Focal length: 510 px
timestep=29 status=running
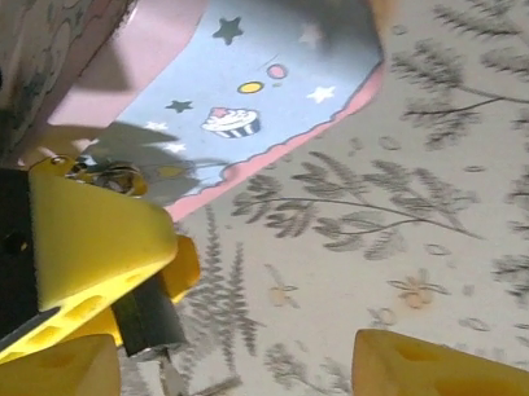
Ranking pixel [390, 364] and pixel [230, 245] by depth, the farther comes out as pixel [230, 245].
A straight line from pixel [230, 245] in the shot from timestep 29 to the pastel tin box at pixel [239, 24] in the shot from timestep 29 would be 6 in long.
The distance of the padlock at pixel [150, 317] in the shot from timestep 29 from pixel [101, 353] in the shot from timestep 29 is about 2 in.
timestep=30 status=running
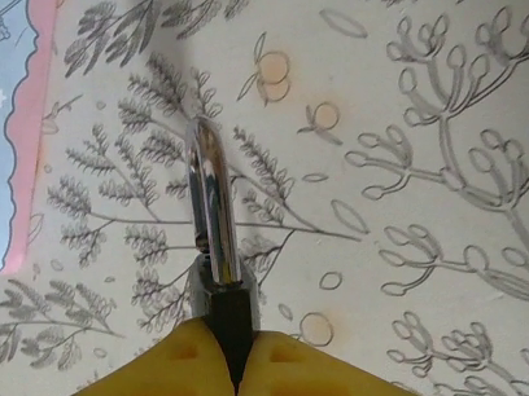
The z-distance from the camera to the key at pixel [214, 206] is 4 in.
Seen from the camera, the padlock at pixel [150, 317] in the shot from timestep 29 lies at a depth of 5 in.
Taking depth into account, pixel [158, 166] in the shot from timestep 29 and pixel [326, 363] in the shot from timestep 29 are 4 in apart.
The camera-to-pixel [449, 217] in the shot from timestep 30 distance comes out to 5 in.
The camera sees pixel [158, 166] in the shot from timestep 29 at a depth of 6 in.
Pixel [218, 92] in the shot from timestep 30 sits 6 in from the camera.
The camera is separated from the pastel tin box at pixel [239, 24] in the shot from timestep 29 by 4 in.
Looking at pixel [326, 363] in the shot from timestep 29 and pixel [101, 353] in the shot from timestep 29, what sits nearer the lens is pixel [101, 353] in the shot from timestep 29.
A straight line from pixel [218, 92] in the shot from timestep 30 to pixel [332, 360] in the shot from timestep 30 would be 3 in long.
